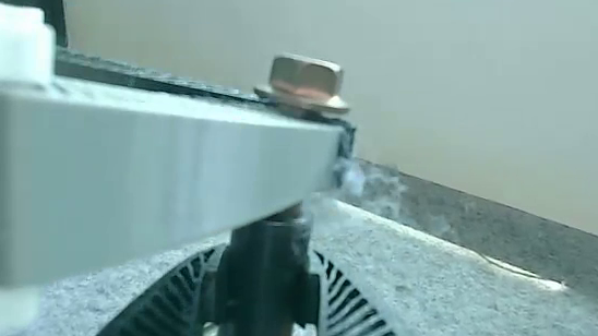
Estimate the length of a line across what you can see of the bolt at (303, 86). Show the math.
Actual size ≈ 1.1 cm
Opposite edges: (299, 108), (309, 58)
Size in the image = sqrt((309 - 299)^2 + (108 - 58)^2) = 51 px
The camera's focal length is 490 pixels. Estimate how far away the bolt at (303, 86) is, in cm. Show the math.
Distance = focal length * actual size / size in the image = 490 * 1.1 / 51 = 10.6 cm
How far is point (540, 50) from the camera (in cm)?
41.0
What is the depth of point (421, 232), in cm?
40.9
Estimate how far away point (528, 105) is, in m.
0.430
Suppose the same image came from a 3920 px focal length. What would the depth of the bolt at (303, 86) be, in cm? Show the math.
Distance = focal length * actual size / size in the image = 3920 * 1.1 / 51 = 84.5 cm
